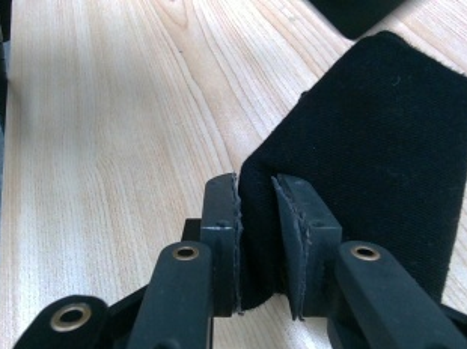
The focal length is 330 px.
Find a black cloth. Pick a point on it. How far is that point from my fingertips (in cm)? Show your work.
Where the fingertips would meet: pixel (252, 199), depth ≈ 11.2 cm
Black cloth: pixel (375, 151), depth ≈ 9.2 cm
Ahead = object depth - fingertip depth = 9.2 - 11.2 = -2.0 cm
Right of the fingertips ≈ 3.3 cm
Down from the fingertips ≈ -1.5 cm
Straight-line distance = √(ahead² + right² + down²) = √((-2.0)² + 3.3² + (-1.5)²) = 4.1 cm
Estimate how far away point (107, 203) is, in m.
0.160
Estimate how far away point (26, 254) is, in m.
0.149
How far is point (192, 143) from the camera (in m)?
0.175
